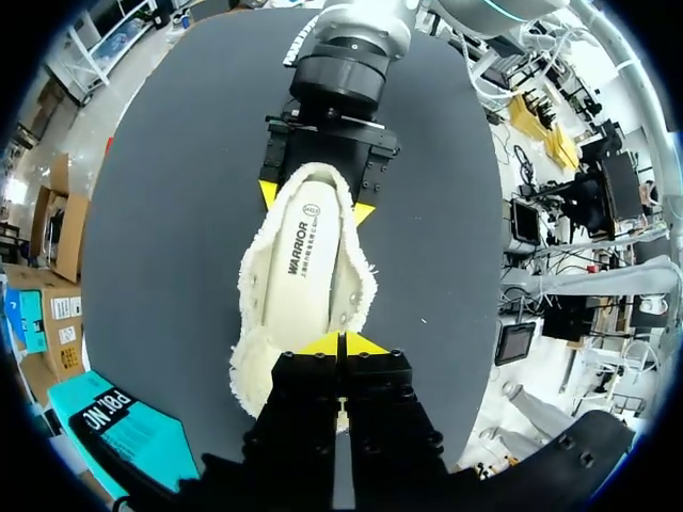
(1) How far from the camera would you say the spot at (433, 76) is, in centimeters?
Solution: 30.5 centimeters.
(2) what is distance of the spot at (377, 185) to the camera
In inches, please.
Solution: 8.3 inches.
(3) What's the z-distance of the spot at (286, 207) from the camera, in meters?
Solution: 0.211 meters.
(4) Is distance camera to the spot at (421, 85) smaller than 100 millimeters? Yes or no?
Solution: No.
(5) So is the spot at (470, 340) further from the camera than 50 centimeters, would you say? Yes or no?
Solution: No.
